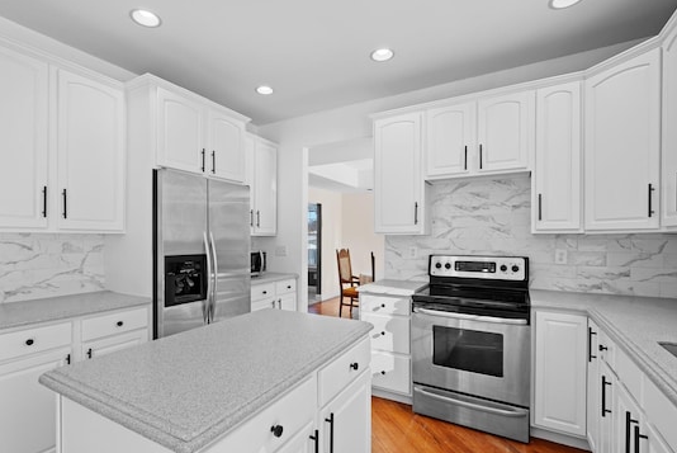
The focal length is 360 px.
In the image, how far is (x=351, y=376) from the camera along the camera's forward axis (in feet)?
4.97

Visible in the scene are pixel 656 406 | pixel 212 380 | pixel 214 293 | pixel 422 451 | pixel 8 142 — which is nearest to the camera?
pixel 212 380

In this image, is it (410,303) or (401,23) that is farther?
(410,303)

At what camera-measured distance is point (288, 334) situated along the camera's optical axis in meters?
1.48

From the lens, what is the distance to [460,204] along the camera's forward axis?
3228 mm

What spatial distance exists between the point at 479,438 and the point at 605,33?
2.83 m

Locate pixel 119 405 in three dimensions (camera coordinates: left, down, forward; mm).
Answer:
(542, 443, 841)

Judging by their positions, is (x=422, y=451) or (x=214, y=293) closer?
(x=422, y=451)

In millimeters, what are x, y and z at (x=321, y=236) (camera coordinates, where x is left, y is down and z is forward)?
(406, 235, 7894)

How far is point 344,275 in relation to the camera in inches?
258

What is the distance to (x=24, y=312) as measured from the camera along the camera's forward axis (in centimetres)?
186

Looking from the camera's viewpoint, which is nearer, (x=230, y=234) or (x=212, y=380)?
(x=212, y=380)

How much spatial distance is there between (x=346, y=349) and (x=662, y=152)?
2107 mm

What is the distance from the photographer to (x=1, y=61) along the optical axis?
1.88 m

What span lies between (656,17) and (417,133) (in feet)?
5.06

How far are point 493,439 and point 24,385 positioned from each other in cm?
281

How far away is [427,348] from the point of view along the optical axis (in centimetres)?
270

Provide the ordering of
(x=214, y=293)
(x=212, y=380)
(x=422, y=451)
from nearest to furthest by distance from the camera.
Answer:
(x=212, y=380), (x=422, y=451), (x=214, y=293)

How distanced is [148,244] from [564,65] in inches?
131

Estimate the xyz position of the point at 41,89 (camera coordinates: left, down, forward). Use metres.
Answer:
(1.78, -0.81, 2.05)

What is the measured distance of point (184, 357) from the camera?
1188 mm

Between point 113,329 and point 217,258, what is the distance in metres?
0.86

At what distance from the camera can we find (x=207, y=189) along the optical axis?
107 inches
